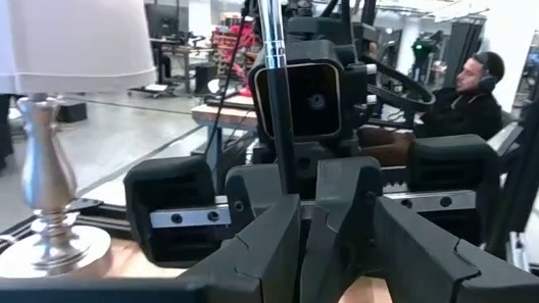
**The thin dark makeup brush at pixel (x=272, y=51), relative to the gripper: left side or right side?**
left

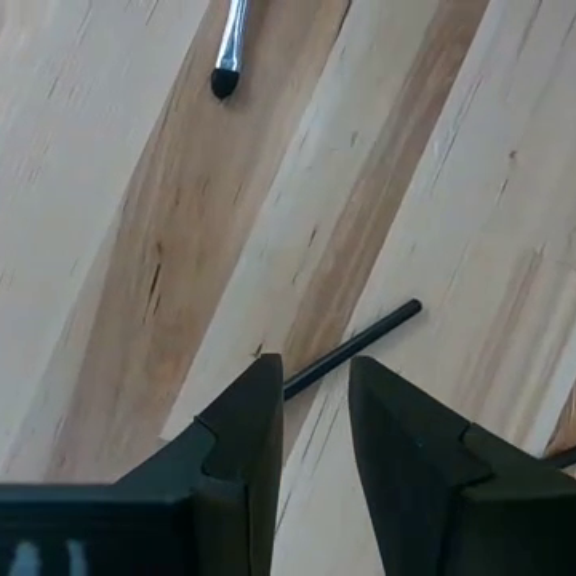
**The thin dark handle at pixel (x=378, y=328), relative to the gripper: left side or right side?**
right

